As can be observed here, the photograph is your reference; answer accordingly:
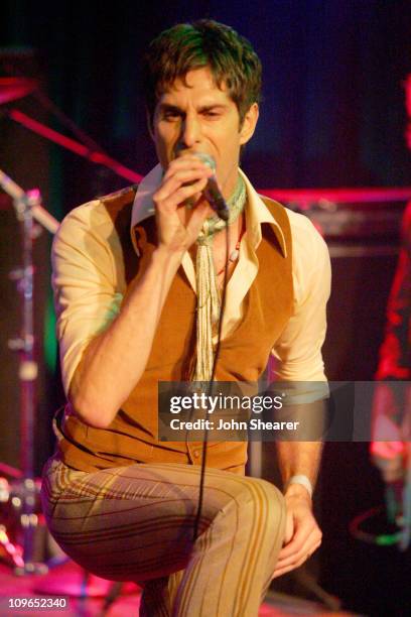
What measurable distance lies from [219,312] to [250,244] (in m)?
0.23

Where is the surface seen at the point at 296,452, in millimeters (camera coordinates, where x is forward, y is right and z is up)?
(4195, 228, -359)

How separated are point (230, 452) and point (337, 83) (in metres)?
2.35

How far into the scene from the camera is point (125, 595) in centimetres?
643

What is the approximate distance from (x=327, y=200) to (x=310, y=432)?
1.77 m

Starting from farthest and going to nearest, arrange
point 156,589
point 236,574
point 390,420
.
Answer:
point 390,420 → point 156,589 → point 236,574

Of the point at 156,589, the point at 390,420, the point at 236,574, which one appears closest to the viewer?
the point at 236,574

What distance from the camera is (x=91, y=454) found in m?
3.81

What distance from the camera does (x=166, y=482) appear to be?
11.0ft

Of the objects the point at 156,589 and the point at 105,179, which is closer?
the point at 156,589

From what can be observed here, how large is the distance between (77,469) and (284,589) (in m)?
2.80

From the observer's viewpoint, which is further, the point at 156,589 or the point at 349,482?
the point at 349,482

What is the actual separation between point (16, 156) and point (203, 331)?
8.72ft

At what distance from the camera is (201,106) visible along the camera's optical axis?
3.83m

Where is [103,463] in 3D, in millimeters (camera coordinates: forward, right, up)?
(3783, -231, -349)

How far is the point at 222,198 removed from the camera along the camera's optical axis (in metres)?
3.54

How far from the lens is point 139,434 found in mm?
3908

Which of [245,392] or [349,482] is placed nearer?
[245,392]

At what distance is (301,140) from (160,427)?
2.40 metres

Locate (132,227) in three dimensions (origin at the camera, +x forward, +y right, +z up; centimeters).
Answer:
(391, -17, 19)

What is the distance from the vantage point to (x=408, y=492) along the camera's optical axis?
19.9 ft

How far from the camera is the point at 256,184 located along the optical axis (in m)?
6.13

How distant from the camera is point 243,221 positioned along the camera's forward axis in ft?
14.1
